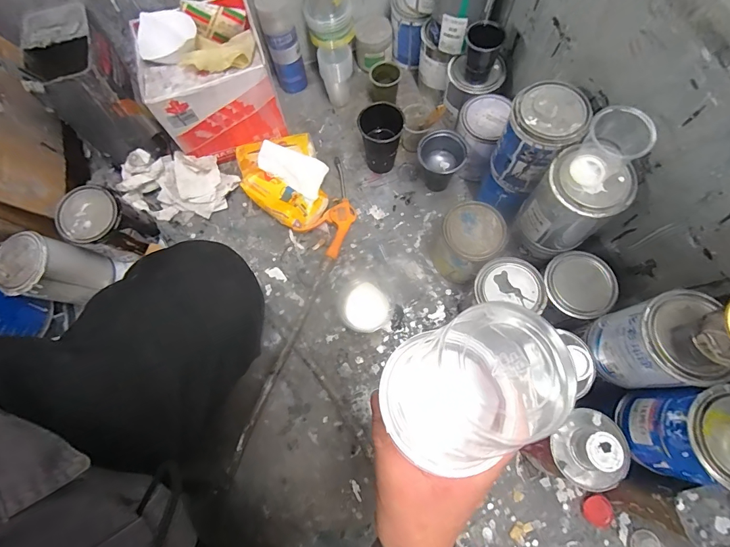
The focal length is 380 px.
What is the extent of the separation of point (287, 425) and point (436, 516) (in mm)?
484

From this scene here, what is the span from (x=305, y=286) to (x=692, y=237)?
60.0cm

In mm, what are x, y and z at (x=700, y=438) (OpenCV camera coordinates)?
(356, 175, 400)

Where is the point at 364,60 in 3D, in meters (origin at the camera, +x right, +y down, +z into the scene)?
(-0.002, -0.494, 0.873)

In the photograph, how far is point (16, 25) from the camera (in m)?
0.68

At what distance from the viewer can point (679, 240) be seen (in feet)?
1.60

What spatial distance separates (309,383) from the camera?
0.68 meters

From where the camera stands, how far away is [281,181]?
29.33 inches

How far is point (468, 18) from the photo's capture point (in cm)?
66.0

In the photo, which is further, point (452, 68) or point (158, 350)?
point (452, 68)

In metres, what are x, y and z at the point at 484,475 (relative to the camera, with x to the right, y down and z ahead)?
(0.074, 0.125, 0.234)

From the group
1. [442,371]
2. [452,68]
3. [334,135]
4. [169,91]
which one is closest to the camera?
[442,371]

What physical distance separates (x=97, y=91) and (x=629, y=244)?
897 millimetres

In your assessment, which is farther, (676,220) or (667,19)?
(676,220)

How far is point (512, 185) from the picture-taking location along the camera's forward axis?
2.091 feet

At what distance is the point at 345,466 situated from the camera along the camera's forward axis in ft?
2.10

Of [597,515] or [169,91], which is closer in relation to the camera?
[597,515]

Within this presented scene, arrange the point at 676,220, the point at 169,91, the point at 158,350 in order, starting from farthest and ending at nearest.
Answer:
1. the point at 169,91
2. the point at 676,220
3. the point at 158,350

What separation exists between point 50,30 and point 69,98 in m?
0.12

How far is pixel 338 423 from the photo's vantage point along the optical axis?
665mm

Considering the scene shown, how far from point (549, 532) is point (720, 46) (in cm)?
67.0

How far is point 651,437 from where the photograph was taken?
1.536ft

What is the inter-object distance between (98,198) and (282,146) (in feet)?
1.12
